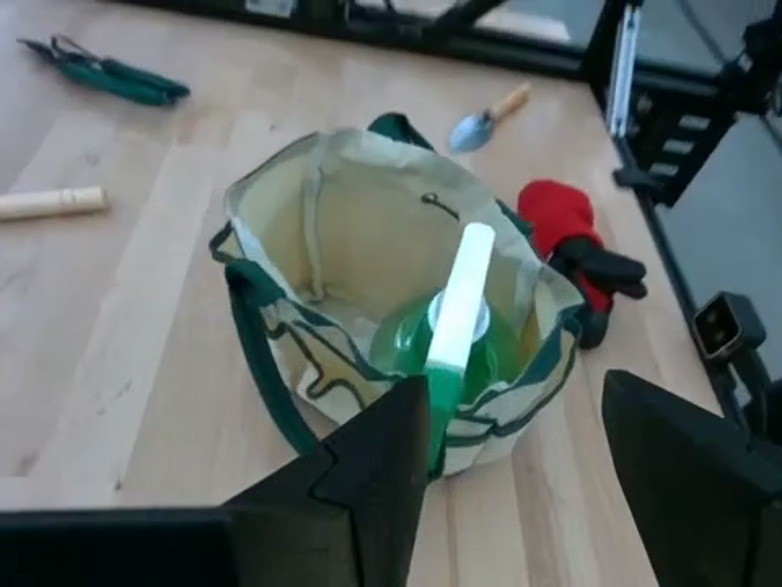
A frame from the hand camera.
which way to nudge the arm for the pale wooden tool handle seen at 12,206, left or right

left

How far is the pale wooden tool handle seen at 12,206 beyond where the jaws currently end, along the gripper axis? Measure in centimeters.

about 28.6 cm

